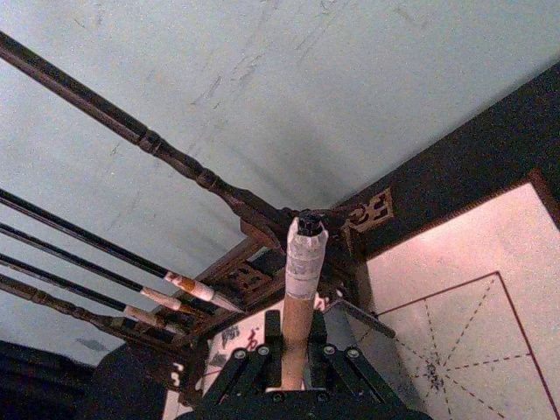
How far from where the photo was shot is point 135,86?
304 mm

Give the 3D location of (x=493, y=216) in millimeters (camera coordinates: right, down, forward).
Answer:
(145, 4, 230)

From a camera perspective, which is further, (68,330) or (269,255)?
(68,330)

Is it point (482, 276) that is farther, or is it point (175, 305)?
point (175, 305)

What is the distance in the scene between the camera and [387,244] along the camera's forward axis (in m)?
0.297

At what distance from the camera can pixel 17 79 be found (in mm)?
309

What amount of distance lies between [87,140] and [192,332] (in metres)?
0.229

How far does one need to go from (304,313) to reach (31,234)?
504 mm

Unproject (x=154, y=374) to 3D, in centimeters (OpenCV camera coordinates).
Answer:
(-13.7, 18.3, 38.0)

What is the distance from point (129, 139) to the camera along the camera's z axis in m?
0.201

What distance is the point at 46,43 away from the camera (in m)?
0.281

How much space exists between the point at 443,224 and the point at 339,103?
0.133 m

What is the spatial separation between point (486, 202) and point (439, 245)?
4.3 centimetres

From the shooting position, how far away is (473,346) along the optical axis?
0.201m

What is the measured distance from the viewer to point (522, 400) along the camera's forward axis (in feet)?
0.562

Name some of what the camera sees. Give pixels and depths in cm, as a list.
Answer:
- handle (297,289): 13.7 cm

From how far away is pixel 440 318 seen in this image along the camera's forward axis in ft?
0.738

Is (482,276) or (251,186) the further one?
(251,186)
